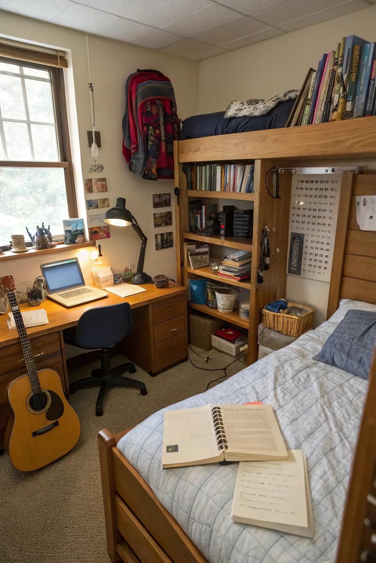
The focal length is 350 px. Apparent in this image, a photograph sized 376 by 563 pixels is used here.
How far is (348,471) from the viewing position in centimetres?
117

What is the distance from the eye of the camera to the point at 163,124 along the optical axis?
9.27ft

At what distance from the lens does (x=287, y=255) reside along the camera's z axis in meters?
2.73

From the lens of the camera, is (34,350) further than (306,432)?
Yes

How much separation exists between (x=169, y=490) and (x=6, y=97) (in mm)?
2584

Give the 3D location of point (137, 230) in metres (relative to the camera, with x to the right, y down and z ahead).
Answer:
(-0.41, -0.43, 2.88)

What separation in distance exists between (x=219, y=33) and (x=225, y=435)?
2656 millimetres

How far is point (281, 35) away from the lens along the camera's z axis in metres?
2.54

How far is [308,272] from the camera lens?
2.63 m

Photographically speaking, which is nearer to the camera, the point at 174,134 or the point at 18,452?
the point at 18,452

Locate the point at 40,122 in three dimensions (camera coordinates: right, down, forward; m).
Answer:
(-1.08, -1.16, 2.55)

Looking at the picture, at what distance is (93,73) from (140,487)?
2.72m

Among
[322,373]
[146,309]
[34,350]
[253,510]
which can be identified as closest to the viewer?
[253,510]

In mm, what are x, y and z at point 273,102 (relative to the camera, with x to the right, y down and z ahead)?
(543, -1133, 2207)

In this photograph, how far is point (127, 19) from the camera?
2246 mm

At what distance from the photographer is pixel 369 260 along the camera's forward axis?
223cm

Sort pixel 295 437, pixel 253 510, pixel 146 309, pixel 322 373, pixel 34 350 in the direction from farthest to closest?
pixel 146 309 → pixel 34 350 → pixel 322 373 → pixel 295 437 → pixel 253 510

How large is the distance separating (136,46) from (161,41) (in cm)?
24

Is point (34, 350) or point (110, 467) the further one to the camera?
point (34, 350)

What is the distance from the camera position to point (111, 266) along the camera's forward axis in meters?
3.02

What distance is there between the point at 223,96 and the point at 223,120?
0.72 m

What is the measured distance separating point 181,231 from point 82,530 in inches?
87.2

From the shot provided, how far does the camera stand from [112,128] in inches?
110
